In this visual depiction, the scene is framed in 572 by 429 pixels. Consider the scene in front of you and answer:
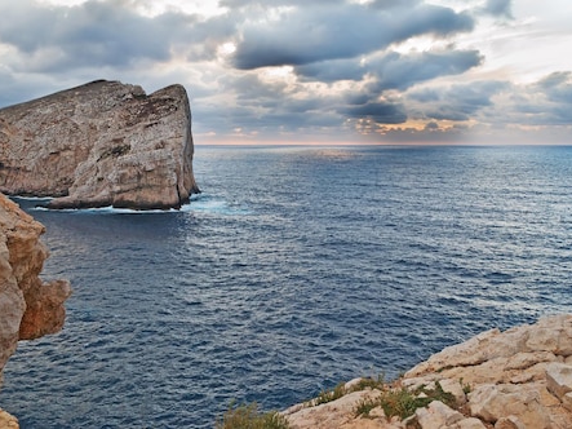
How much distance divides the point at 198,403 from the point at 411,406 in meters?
14.6

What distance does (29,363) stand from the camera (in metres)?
27.4

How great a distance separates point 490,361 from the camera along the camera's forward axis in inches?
626

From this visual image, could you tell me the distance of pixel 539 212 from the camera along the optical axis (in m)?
80.0

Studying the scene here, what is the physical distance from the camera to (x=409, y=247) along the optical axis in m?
55.7

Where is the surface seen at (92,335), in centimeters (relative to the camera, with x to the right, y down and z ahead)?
(-1218, 759, 3147)

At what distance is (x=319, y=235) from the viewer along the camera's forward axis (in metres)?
62.3

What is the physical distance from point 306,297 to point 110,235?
31.9 meters

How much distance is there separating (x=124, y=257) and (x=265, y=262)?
47.7 feet

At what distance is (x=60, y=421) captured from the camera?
73.2 ft

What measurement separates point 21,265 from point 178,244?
42432 millimetres

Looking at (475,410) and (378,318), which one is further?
(378,318)

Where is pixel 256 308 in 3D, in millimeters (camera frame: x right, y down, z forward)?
(-2207, 6905, 37352)

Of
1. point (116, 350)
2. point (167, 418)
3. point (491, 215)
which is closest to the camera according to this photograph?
point (167, 418)

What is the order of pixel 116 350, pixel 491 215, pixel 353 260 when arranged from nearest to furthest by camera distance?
1. pixel 116 350
2. pixel 353 260
3. pixel 491 215

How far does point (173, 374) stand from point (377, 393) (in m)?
15.3

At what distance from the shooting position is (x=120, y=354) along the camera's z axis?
29.1m

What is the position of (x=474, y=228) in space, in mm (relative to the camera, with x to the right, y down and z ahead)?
(24771, 1782, 67654)

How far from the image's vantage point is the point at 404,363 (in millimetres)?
29128

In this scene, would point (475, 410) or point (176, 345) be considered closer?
point (475, 410)

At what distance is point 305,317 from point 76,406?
16.6 meters

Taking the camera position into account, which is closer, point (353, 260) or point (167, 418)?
point (167, 418)

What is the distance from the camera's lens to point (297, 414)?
15.0 metres
